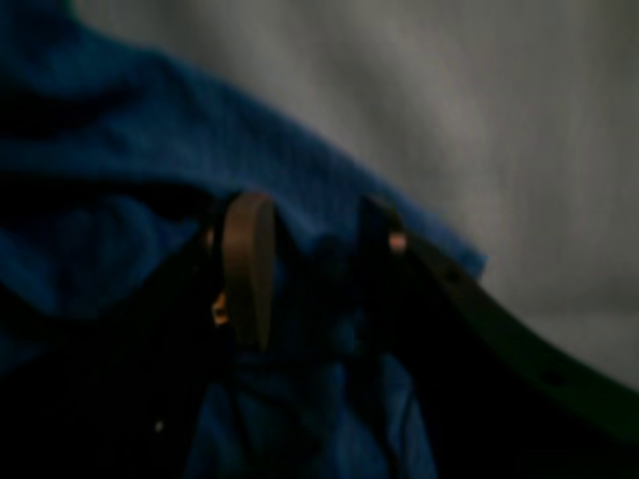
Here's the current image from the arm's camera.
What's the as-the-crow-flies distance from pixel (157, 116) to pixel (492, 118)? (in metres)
0.121 metres
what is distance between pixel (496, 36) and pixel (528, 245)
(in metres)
0.078 metres
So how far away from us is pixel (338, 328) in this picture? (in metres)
0.118 metres
